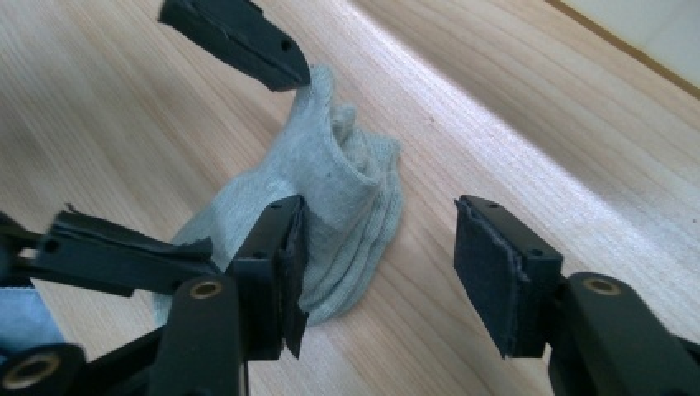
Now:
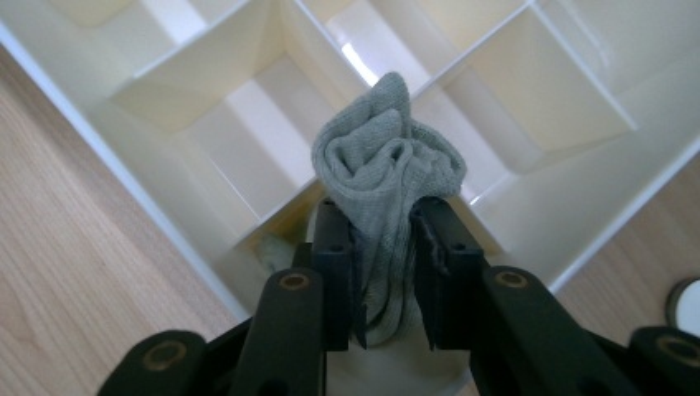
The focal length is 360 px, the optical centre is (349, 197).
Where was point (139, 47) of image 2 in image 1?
out of view
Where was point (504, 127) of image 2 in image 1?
out of view
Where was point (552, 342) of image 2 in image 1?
on the gripper
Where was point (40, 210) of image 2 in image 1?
[356, 74]
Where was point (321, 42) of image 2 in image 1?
out of view
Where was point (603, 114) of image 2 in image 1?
out of view
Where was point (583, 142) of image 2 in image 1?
out of view
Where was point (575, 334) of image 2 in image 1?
on the gripper
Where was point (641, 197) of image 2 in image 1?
out of view
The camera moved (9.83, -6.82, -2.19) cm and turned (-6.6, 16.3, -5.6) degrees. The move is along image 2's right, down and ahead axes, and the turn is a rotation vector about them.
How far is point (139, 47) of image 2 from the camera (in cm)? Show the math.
In image 1: out of view, so can't triangulate
Estimated depth ≈ 15.3 cm
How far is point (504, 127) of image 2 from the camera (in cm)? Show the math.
In image 1: out of view, so can't triangulate
Estimated depth ≈ 16.5 cm
